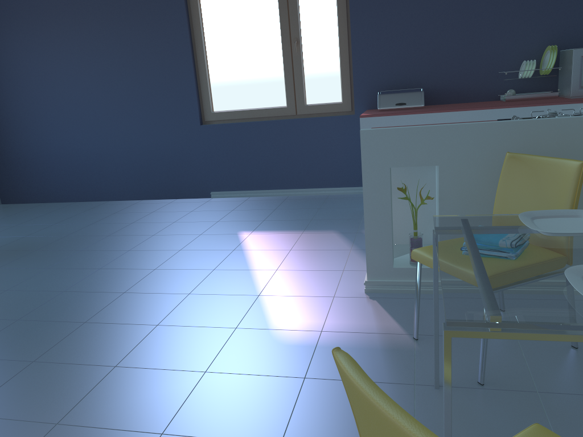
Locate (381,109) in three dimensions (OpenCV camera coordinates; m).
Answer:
(0.72, -0.88, 4.08)

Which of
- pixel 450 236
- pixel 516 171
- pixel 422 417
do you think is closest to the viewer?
pixel 450 236

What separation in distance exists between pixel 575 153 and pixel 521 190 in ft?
1.36

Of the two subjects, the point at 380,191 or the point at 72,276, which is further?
the point at 72,276

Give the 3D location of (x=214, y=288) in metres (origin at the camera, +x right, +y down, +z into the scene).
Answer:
(-0.42, 0.38, 2.73)

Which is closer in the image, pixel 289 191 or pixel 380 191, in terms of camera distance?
pixel 380 191

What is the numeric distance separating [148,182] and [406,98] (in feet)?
8.76

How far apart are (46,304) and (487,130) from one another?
2.38 meters

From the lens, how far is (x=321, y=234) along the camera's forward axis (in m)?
3.52

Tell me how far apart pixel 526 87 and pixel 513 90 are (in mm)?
173

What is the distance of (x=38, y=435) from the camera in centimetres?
164

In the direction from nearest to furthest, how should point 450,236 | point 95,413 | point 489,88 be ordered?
point 450,236 → point 95,413 → point 489,88

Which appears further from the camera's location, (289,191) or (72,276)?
(289,191)

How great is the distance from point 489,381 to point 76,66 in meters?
4.72

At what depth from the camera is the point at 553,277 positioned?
107 centimetres

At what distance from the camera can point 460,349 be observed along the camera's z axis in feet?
6.33

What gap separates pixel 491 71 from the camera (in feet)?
13.5

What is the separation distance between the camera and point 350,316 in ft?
7.45

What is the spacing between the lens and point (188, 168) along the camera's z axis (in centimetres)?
497

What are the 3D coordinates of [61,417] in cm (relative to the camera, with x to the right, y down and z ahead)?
(-78, 68, 172)

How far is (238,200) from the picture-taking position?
481 cm

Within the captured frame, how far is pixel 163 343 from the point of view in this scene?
2170 millimetres

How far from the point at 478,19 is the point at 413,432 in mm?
4195
